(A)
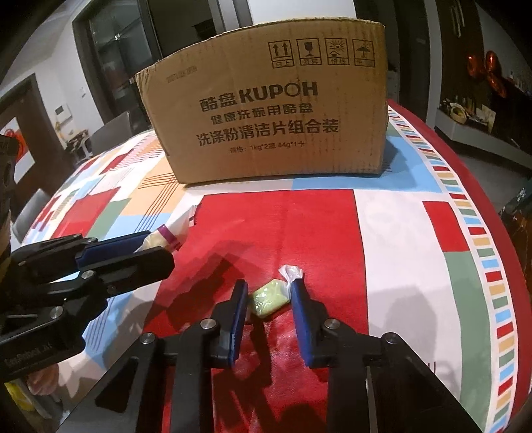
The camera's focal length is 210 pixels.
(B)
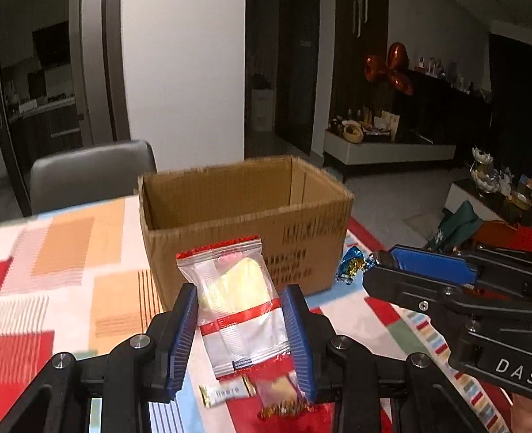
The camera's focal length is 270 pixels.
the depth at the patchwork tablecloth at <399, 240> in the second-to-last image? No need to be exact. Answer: Roughly 0.13 m from the viewpoint.
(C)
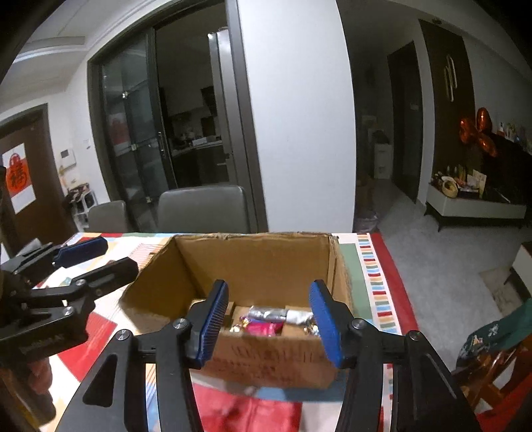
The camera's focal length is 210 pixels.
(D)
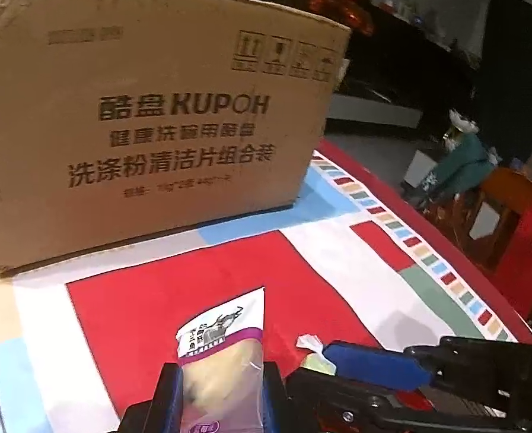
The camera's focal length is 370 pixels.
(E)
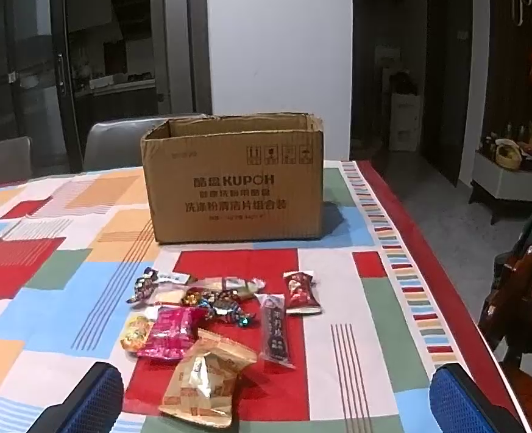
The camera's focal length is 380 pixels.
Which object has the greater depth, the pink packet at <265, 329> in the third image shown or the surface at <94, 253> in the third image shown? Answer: That's the pink packet at <265, 329> in the third image shown.
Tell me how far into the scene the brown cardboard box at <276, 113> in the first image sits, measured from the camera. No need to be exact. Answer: 0.15 m from the camera.
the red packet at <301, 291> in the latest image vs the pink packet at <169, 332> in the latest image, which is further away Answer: The red packet is farther.
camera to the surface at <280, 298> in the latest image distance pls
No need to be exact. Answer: The surface at <280, 298> in the latest image sits about 0.39 m away.
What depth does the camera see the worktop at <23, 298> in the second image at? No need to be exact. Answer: About 0.29 m.
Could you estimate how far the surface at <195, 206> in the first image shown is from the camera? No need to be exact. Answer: About 0.20 m from the camera.
